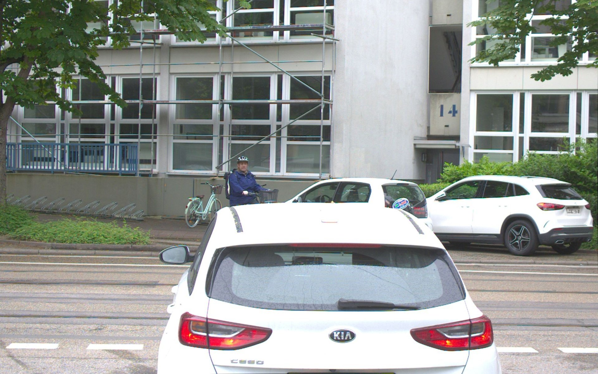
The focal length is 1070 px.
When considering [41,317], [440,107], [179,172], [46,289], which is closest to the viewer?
[41,317]

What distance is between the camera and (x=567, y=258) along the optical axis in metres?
20.8

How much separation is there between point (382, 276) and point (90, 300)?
25.8 feet

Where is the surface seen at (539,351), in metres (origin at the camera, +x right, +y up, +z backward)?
(2.22, -1.53, -9.78)

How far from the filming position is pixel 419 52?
34.4m

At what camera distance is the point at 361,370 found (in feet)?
16.1

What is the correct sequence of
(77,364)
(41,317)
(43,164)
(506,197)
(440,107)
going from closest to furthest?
(77,364), (41,317), (506,197), (43,164), (440,107)

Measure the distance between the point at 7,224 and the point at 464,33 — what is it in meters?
25.4

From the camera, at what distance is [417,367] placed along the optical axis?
4960mm

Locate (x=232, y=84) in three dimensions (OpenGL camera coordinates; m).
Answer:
(-2.09, 3.17, -34.39)

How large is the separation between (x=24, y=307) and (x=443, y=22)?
2657cm

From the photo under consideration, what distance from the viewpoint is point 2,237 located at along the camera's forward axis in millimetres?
20734

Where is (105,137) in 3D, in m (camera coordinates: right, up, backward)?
(-5.81, 1.36, -32.41)

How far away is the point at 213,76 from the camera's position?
3095 cm

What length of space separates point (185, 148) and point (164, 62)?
8.43 ft

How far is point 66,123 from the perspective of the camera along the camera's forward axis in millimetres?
32899

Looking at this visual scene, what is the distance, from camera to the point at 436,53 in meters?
36.0

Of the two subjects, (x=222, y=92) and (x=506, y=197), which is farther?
(x=222, y=92)

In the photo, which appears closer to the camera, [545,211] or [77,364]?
[77,364]

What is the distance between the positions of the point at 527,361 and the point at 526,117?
25.8 metres

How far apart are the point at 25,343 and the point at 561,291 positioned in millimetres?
7764

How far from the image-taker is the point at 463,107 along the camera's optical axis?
35920mm

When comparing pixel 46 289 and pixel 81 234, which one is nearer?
pixel 46 289
